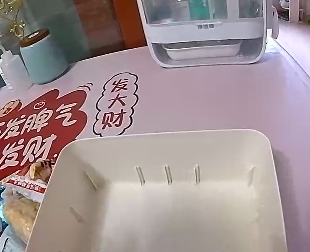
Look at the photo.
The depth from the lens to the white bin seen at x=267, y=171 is 24.7 centimeters.
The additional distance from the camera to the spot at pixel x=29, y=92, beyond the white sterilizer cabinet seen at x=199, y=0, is 17.9 centimeters.
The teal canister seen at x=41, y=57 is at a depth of 61.6 centimeters.
